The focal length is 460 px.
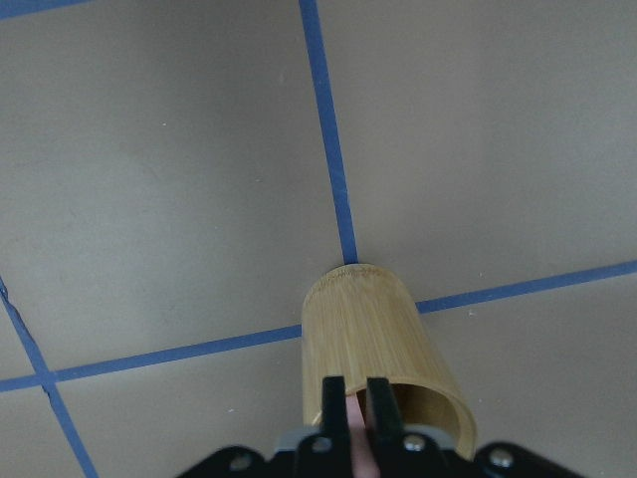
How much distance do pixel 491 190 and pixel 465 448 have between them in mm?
160

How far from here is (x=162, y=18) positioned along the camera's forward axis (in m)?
0.260

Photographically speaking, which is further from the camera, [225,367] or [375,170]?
[225,367]

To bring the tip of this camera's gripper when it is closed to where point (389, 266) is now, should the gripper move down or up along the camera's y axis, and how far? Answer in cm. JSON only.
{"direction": "up", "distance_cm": 3.9}

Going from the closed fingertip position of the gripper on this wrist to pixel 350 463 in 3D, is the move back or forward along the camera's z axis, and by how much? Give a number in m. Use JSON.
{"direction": "back", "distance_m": 0.053}

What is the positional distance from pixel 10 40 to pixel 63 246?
0.126 m

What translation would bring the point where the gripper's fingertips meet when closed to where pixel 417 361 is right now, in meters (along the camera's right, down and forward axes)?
(0.035, 0.002, 0.063)

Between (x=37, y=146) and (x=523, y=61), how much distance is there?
0.978ft

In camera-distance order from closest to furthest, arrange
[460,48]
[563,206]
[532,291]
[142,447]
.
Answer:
[460,48]
[563,206]
[532,291]
[142,447]

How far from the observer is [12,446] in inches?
14.19

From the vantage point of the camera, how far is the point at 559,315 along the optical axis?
1.119 feet

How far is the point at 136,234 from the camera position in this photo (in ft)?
0.998

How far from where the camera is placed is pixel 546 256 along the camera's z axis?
324mm

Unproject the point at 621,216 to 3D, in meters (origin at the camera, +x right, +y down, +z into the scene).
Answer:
(0.206, -0.015, 0.316)

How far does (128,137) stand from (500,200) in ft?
0.787

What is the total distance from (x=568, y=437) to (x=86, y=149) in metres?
0.426

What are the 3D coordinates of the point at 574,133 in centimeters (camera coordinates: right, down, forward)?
(16.2, -6.7, 29.4)

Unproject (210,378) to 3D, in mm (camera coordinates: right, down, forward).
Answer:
(-82, 105, 346)

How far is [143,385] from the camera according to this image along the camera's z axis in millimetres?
346

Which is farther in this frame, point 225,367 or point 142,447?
point 142,447

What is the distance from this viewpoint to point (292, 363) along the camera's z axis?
0.346 m

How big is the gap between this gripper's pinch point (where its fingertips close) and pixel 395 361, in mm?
63

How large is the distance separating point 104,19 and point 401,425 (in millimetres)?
262

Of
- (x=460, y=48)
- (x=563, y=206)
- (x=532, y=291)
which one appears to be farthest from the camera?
(x=532, y=291)

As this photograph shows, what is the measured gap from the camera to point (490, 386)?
0.361 m

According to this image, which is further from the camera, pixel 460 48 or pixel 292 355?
pixel 292 355

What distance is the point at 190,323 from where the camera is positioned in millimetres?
329
